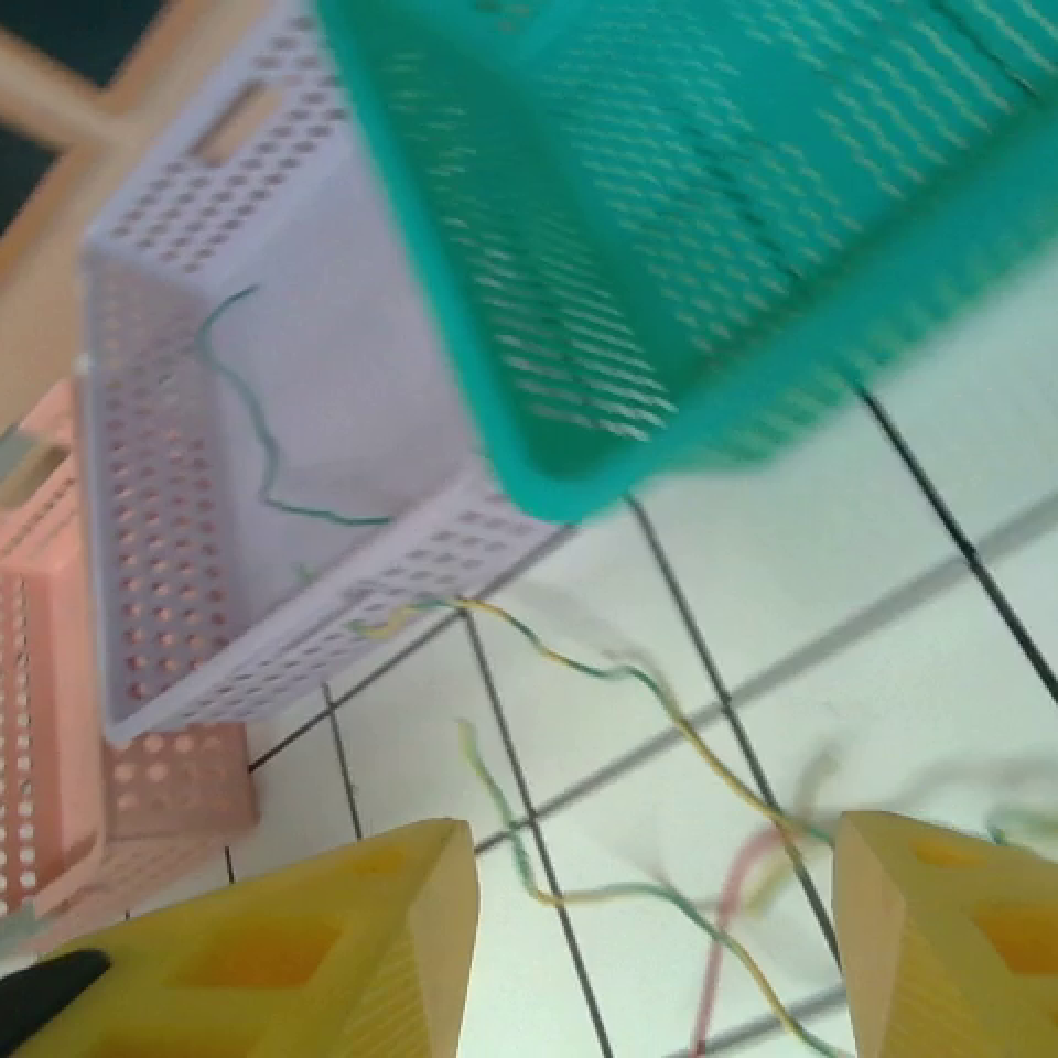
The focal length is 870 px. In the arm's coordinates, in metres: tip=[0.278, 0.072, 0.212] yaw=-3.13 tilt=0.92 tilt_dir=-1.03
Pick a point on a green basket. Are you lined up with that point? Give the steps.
Green basket: pixel (675, 210)
Spot straight below the gripper: (1039, 816)
Error right in the picture ~ -0.110 m
Error up in the picture ~ 0.252 m
Picture right, in the arm's axes = (cos(yaw), sin(yaw)) = (cos(-3.13), sin(-3.13)) = (-1.000, -0.012)
Picture up, in the arm's axes = (-sin(yaw), cos(yaw)) = (0.012, -1.000)
Move = error right * picture right + error up * picture up = -0.110 * (-1.000, -0.012) + 0.252 * (0.012, -1.000) = (0.113, -0.251) m
Target = tip + move = (0.278, 0.072) + (0.113, -0.251) = (0.391, -0.179) m
Length of the move = sqrt(0.113**2 + (-0.251)**2) = 0.275 m
Lined up (within 0.02 m)? 0.275 >= 0.02, so no
